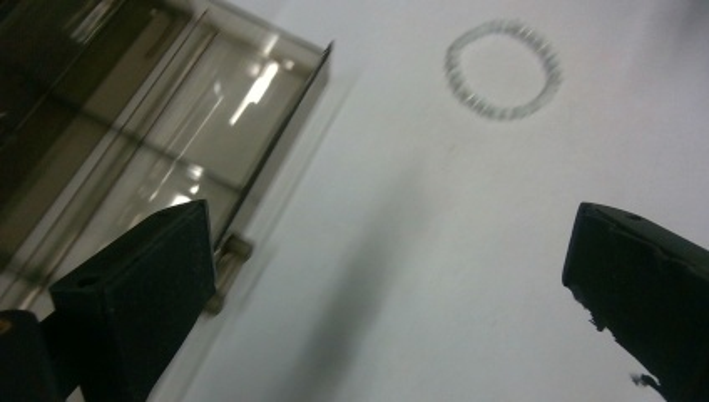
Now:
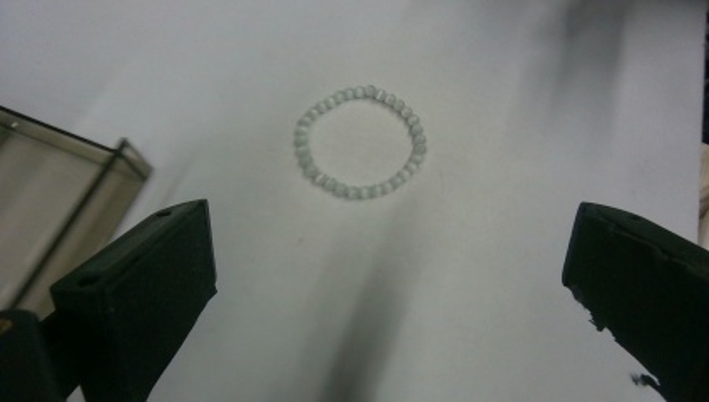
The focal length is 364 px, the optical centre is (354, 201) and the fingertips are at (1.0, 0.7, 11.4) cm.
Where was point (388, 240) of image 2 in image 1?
[522, 159]
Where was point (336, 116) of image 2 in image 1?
[482, 45]
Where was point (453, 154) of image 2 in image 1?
[583, 88]
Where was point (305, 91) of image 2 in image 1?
[457, 19]
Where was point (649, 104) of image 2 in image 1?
out of view
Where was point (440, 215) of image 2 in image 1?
[569, 139]
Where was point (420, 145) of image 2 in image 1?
[554, 77]
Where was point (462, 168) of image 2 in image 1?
[590, 101]
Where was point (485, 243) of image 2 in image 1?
[606, 168]
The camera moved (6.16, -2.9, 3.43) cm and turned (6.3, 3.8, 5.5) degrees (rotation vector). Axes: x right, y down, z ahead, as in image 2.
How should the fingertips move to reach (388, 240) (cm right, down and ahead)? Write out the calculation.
Same point in image 1: (522, 159)
Lens distortion: small
Without the rotation = (522, 159) rotated by (-6.3, -3.8, -5.5) degrees = (490, 186)
Parallax in x = 490 − 388 = 102 px
Pixels from centre = 490 − 354 = 136 px
Depth = (focal length × move right − pixels from centre × move ahead) / parallax = (364 × 6.16 − 136 × 3.43) / 102 = (2242.24 − 466.48) / 102 = 1775.76 / 102 = 17.4 cm
Right of the camera = (x − centre x) × depth / focal length = (388 − 354) × 17.4 / 364 = 1.6 cm
Down from the camera = (y − centre y) × depth / focal length = (240 − 201) × 17.4 / 364 = 1.9 cm
Offset = (right, down, depth) − fingertips = (1.6, 1.9, 17.4) − (1.0, 0.7, 11.4) = (0.6, 1.2, 6.0) cm
Between the fingers? no
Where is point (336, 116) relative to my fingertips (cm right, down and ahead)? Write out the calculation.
Same point in image 1: (482, 45)
Lens distortion: small
Without the rotation = (482, 45) rotated by (-6.3, -3.8, -5.5) degrees = (438, 83)
Parallax in x = 438 − 336 = 102 px
Pixels from centre = 438 − 354 = 84 px
Depth = (focal length × move right − pixels from centre × move ahead) / parallax = (364 × 6.16 − 84 × 3.43) / 102 = (2242.24 − 288.12) / 102 = 1954.12 / 102 = 19.2 cm
Right of the camera = (x − centre x) × depth / focal length = (336 − 354) × 19.2 / 364 = -0.9 cm
Down from the camera = (y − centre y) × depth / focal length = (116 − 201) × 19.2 / 364 = -4.5 cm
Offset = (right, down, depth) − fingertips = (-0.9, -4.5, 19.2) − (1.0, 0.7, 11.4) = (-1.9, -5.2, 7.8) cm
Between the fingers? no
